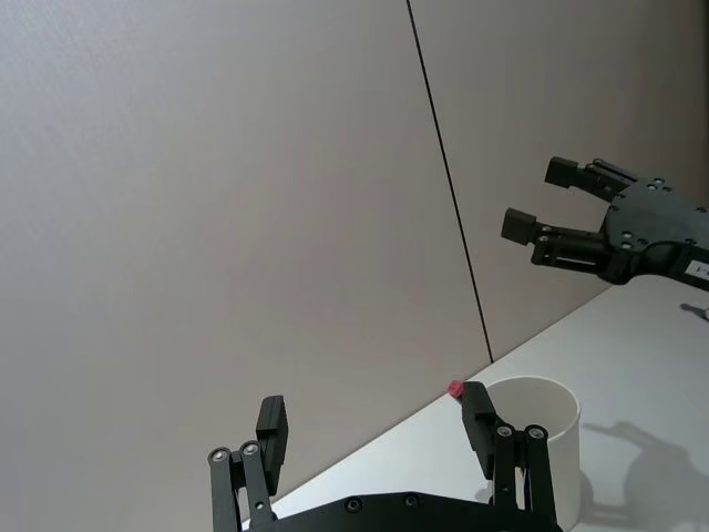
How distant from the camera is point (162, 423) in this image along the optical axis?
0.425 meters

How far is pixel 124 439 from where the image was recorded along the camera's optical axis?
0.410 m

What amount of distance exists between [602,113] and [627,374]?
0.383 m

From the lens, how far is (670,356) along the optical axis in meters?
0.536

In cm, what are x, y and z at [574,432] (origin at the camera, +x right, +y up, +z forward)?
(17.0, -13.5, 33.7)

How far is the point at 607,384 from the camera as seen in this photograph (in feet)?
1.709

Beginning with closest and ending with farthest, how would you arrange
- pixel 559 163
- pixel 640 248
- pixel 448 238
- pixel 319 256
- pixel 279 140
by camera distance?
pixel 640 248, pixel 559 163, pixel 279 140, pixel 319 256, pixel 448 238

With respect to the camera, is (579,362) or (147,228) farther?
(579,362)

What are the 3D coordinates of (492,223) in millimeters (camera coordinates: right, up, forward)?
(184, 49, 590)

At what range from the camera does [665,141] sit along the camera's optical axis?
2.392ft

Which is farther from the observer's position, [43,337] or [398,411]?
[398,411]

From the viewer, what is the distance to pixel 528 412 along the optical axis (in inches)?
15.77

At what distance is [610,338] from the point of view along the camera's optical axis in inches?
23.71

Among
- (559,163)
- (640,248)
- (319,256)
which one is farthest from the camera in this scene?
(319,256)

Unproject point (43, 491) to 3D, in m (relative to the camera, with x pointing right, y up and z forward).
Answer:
(-0.277, -0.205, 0.384)

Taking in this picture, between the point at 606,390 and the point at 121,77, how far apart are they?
604mm

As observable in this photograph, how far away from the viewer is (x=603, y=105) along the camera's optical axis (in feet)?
2.137

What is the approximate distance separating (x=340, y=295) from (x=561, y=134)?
401mm

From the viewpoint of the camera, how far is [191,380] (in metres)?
0.434

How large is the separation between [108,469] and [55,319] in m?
0.152

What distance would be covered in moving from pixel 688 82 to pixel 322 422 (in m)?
0.808

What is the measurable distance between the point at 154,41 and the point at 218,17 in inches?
2.50

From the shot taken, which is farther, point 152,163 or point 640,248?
point 152,163
